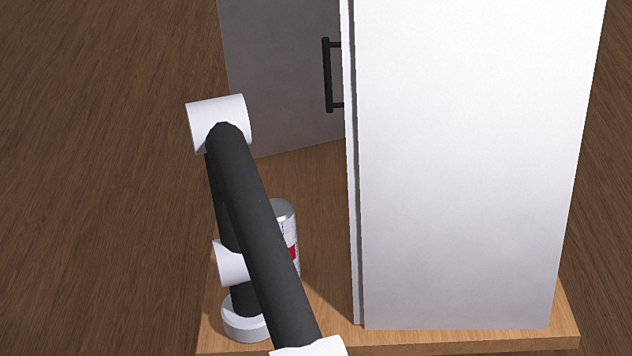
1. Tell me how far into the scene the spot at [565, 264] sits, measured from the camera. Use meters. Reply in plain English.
The camera depth at the spot at [565, 264] is 2.36 metres.
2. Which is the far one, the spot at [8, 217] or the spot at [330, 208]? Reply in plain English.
Of the spot at [8, 217] and the spot at [330, 208], the one sitting further away is the spot at [8, 217].
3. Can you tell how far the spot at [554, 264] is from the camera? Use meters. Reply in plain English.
The camera sees the spot at [554, 264] at a depth of 0.97 metres.
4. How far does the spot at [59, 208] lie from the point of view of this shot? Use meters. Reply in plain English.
The picture puts the spot at [59, 208] at a depth of 2.74 metres.
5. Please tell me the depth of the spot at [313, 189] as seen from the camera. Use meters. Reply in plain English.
The spot at [313, 189] has a depth from the camera of 1.32 metres.
